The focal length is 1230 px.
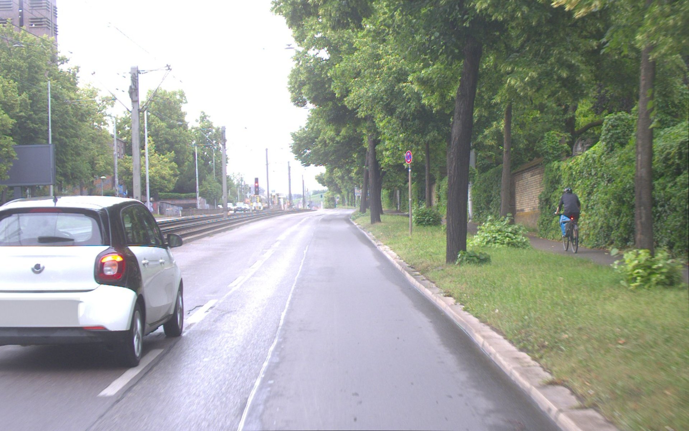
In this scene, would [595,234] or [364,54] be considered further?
[364,54]

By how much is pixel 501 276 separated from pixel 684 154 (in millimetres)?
7949

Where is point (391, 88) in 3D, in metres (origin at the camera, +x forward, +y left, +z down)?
(39.01, -1.56, -3.87)

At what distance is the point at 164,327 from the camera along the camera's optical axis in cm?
1212

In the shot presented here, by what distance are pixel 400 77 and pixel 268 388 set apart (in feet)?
96.9

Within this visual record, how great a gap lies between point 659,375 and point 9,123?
242 feet

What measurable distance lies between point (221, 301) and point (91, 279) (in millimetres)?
8061

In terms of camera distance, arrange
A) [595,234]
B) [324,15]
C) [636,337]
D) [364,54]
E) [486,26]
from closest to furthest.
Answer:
1. [636,337]
2. [486,26]
3. [324,15]
4. [595,234]
5. [364,54]

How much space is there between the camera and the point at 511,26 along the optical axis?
21.1m

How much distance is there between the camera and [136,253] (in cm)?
1094

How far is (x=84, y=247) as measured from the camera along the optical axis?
10.0 metres

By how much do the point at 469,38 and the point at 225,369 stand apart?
1134 centimetres

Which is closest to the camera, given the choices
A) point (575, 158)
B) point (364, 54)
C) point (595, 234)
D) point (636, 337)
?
point (636, 337)

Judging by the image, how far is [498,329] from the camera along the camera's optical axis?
13295 mm

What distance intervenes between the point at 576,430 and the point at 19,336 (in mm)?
4569

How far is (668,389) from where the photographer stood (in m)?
8.19

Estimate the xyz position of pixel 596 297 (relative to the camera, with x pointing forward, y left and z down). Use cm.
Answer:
(1486, -307, 104)

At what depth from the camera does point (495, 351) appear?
11801 millimetres

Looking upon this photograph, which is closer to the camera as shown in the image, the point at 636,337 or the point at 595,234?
the point at 636,337

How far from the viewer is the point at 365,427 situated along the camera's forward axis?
26.9 feet

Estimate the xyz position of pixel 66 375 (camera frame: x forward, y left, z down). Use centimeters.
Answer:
(1019, 229, 135)

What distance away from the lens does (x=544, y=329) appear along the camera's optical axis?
38.7 ft
